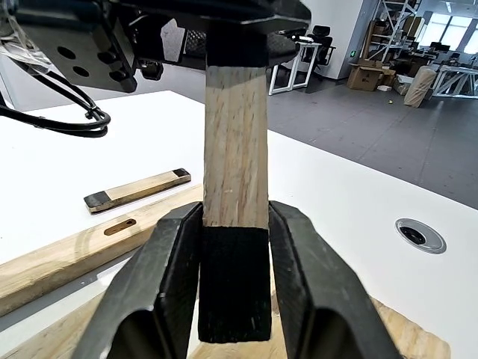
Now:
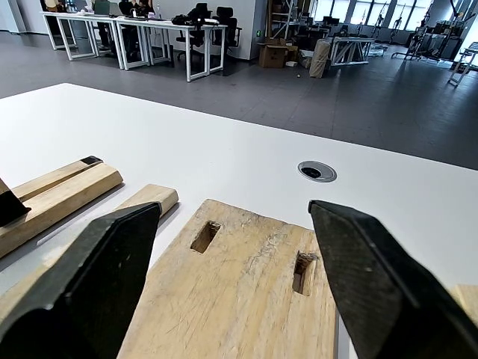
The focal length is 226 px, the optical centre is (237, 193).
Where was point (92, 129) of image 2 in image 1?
[186, 139]
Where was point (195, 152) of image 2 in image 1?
[276, 181]
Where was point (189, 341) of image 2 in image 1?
out of view
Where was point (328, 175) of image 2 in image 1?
[436, 244]
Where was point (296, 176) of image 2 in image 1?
[394, 236]
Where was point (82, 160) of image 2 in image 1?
[174, 171]
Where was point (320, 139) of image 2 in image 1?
[426, 192]
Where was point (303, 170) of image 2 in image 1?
[402, 229]
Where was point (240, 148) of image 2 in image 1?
[326, 185]
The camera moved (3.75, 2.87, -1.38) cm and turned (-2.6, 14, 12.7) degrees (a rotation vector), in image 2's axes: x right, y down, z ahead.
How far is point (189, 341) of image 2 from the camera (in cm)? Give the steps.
Same point in image 1: out of view, so can't triangulate
Depth by eye ≈ 13.9 cm
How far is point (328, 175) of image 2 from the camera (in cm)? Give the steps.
Same point in image 1: (436, 244)
Lens distortion: small
Without the rotation = (436, 244) rotated by (2.6, -14, -12.7) degrees = (358, 194)
Parallax in x = 358 - 328 = 30 px
Pixels from centre = 358 - 237 = 121 px
Depth = (focal length × move right - pixels from centre × move ahead) / parallax = (226 × 3.75 - 121 × (-1.38)) / 30 = (847.5 - (-166.98)) / 30 = 1014.48 / 30 = 33.8 cm
